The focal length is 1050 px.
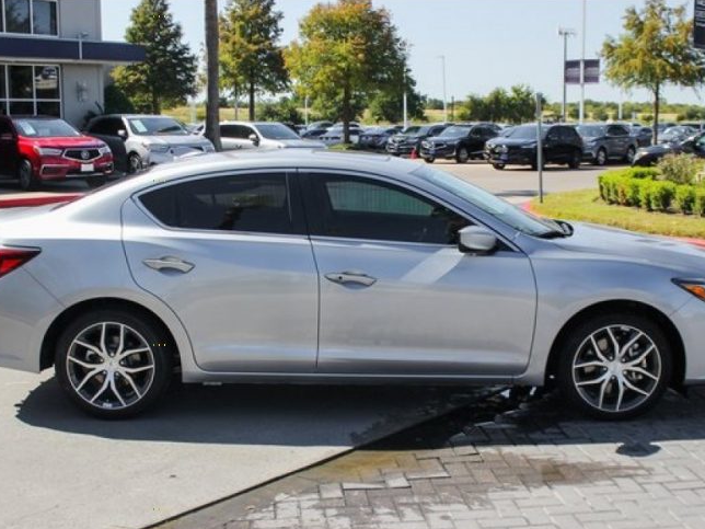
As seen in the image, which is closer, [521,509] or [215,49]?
[521,509]

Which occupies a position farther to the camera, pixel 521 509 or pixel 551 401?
pixel 551 401

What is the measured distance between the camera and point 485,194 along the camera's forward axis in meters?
7.10

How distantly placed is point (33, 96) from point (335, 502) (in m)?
28.7

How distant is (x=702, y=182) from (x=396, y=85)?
28312mm

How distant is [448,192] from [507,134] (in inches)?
1175

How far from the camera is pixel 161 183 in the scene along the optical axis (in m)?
6.52

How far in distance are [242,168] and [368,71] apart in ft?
124

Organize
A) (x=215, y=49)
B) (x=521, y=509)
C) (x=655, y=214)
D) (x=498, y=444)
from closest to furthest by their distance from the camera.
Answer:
(x=521, y=509) < (x=498, y=444) < (x=655, y=214) < (x=215, y=49)

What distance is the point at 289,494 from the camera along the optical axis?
5.29 metres

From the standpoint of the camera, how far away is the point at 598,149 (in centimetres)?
3823

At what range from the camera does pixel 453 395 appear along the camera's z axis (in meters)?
7.01

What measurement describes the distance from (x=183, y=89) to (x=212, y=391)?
50014mm

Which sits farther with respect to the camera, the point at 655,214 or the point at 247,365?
the point at 655,214

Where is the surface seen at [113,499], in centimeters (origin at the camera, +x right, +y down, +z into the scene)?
(-119, 117, 521)

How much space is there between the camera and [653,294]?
20.4 ft

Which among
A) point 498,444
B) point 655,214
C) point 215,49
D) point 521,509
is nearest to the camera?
point 521,509

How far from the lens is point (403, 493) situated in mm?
5283

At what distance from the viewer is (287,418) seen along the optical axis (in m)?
6.54

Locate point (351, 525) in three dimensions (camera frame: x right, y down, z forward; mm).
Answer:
(-3, 1215, 4880)

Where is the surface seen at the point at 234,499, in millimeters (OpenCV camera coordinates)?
(-585, 1170, 5216)

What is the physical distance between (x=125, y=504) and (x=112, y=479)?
380 mm

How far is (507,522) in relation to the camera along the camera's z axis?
4.89 metres
